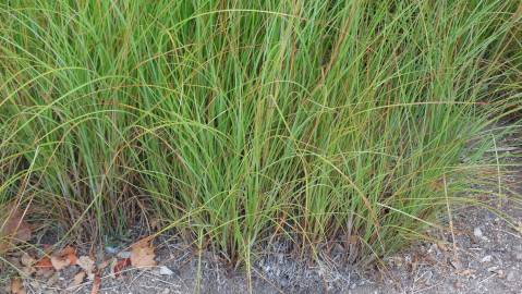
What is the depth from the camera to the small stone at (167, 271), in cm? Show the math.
Edges: (158, 271), (174, 272)
Physical size across the line of sight: about 4.8 cm
Size in pixels = sqrt((174 - 158)^2 + (272 - 271)^2) = 16 px
Focal length: about 660 px
Depth = focal length * physical size / size in pixels = 660 * 4.8 / 16 = 198.0 cm
